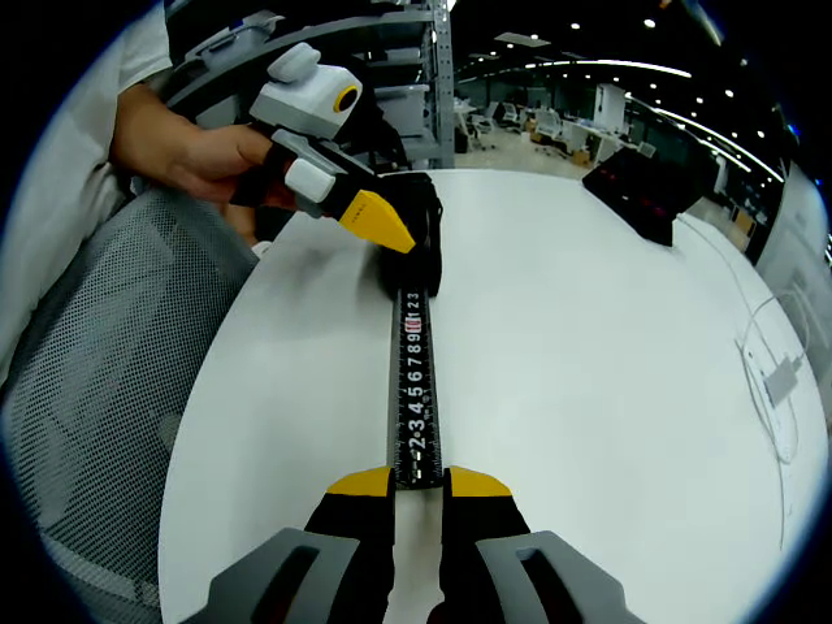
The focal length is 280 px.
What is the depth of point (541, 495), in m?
0.117
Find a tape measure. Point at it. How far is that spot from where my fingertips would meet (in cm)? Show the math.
Where the fingertips would meet: at (428, 456), depth ≈ 12.5 cm
Tape measure: at (417, 451), depth ≈ 12.1 cm
Ahead = object depth - fingertip depth = 12.1 - 12.5 = -0.4 cm
Right of the fingertips ≈ -0.5 cm
Down from the fingertips ≈ -0.5 cm
Straight-line distance = sqrt(ahead^2 + right^2 + down^2) = sqrt((-0.4)^2 + (-0.5)^2 + (-0.5)^2) = 0.8 cm
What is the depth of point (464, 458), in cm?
13.6
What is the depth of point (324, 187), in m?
0.149
